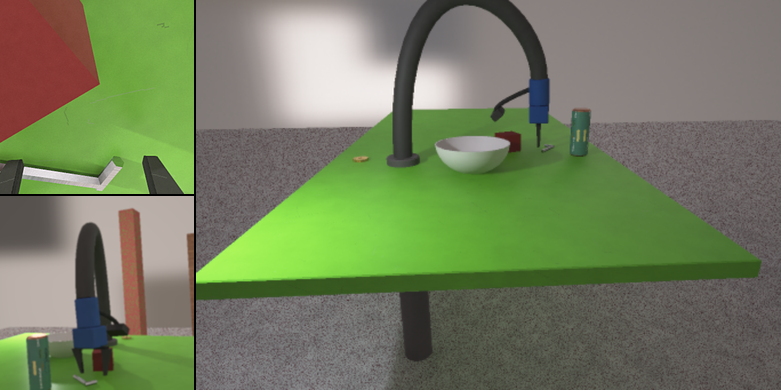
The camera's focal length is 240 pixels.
Query: From the camera's point of view, is the block at (0, 43) or the hex key at (67, 174) farther away?
Result: hex key
Query: Does the point at (191, 111) fall at a range of less than 10 inches from the camera? Yes or no?
Result: yes
Query: How far into the scene is the point at (75, 114), counting from the camera (inches)? Roughly is fine.
Result: 5
Query: How far does the point at (139, 186) lie from the point of view of this shot (inches)? Roughly is fine.
Result: 8
Query: What's the z-distance of the point at (59, 175) from the camera (inches)? Roughly is fine.
Result: 6
Query: Need to know the nearer one: the point at (130, 104) or the point at (138, 26).
Result: point at (138, 26)
